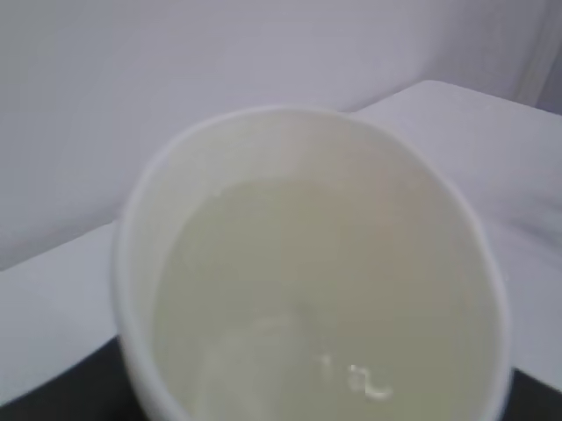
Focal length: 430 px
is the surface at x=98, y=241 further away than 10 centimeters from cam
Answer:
Yes
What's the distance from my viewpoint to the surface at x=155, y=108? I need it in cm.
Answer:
33.7
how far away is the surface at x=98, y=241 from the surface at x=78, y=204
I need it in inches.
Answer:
1.3
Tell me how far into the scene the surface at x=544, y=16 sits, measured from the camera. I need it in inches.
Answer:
48.0
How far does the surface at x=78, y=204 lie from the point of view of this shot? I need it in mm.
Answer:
327
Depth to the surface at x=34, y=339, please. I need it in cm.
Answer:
24.8
